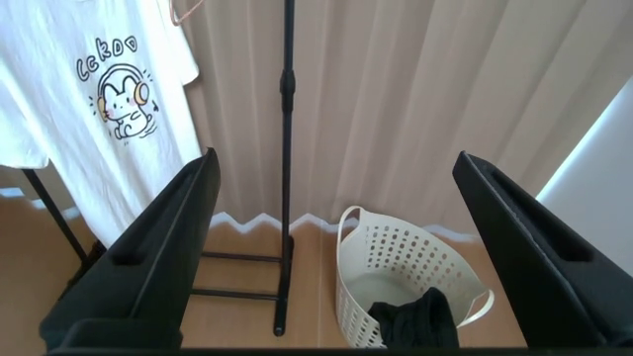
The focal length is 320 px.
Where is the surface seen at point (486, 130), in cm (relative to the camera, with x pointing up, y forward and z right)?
(17.9, 110.2, 60.2)

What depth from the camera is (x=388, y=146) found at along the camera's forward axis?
45.11 inches

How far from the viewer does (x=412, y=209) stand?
137.8 centimetres

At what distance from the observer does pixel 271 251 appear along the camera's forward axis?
132.1 cm

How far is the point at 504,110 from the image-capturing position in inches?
41.25

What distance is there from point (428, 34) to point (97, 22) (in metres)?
0.81

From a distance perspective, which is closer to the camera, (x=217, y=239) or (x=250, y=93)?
(x=250, y=93)

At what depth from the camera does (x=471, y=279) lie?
0.95 m

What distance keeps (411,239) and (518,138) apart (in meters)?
0.53

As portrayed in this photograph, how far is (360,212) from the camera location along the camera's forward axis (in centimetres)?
104.4

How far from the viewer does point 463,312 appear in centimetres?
86.6

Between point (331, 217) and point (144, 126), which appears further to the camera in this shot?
point (331, 217)

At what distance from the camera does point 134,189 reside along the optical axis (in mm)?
839

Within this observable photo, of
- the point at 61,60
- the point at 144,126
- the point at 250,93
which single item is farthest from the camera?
the point at 250,93

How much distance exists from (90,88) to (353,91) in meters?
0.70

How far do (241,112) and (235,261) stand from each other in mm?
598

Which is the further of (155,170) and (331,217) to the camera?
(331,217)

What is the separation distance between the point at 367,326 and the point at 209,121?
0.82m

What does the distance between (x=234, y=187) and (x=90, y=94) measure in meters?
0.67

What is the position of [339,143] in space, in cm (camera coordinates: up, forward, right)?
(13.3, 114.7, 9.0)

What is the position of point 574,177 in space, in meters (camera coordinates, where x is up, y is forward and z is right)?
(0.012, 1.098, 0.917)

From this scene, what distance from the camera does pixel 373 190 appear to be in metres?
1.30

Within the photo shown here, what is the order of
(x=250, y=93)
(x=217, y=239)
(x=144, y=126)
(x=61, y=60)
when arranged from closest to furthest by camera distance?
(x=61, y=60) → (x=144, y=126) → (x=250, y=93) → (x=217, y=239)
